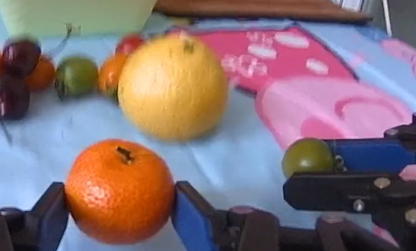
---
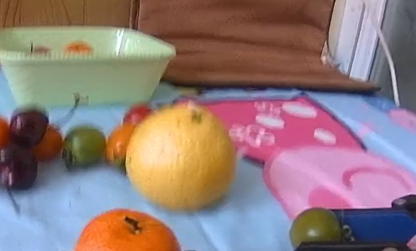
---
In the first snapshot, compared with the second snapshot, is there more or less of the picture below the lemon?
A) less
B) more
B
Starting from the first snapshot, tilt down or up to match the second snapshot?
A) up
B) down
A
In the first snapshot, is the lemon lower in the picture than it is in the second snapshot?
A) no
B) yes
A
